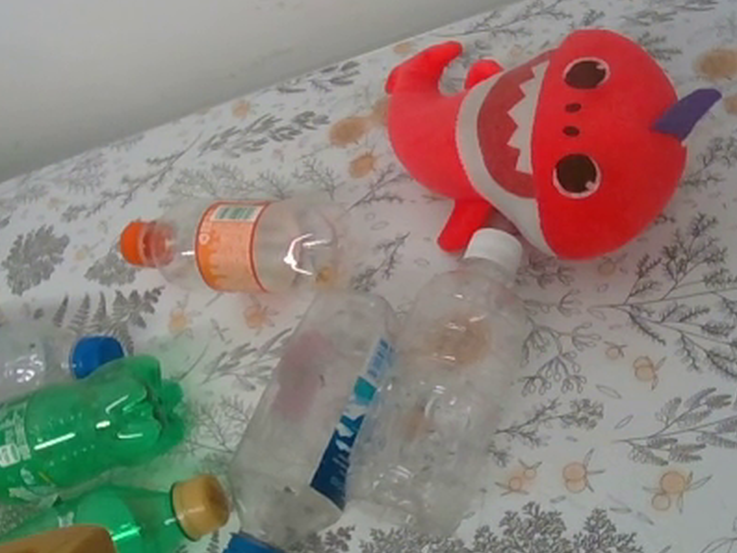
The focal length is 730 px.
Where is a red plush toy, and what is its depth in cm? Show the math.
Location: (563, 143)
Edge pixels: (548, 52), (567, 257)
Size in pixels = √((567 − 548)² + (257 − 52)²) = 206 px
Actual size ≈ 11.2 cm
Depth = focal length × actual size ÷ size in pixels = 730 × 11.2 ÷ 206 = 39.7 cm
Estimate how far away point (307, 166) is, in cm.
53.5
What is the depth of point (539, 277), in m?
0.435
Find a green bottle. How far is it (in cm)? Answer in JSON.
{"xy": [43, 444], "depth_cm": 40.0}
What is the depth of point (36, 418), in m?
0.405
